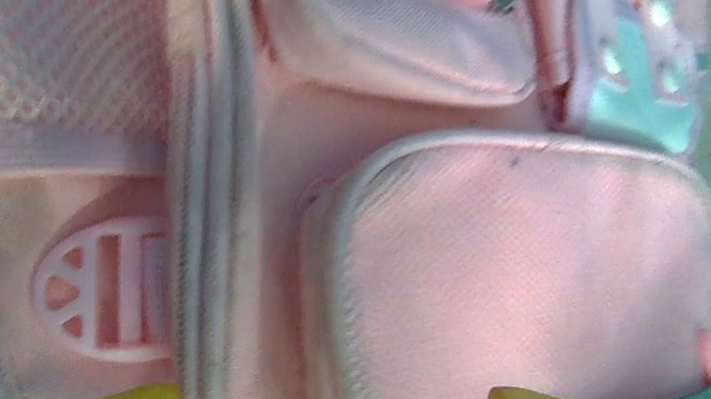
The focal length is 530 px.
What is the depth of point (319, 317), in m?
0.128
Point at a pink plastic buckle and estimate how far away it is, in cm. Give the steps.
Position in the image: (99, 286)
Edge pixels: (97, 224), (103, 360)
Size in the image = √((103 - 97)² + (360 - 224)²) = 136 px
Real size ≈ 3.1 cm
Depth = focal length × real size / size in the image = 530 × 3.1 / 136 = 12.1 cm
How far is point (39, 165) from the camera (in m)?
0.105
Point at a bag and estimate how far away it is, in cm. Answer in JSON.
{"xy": [332, 167], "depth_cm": 14.4}
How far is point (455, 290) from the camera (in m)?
0.143
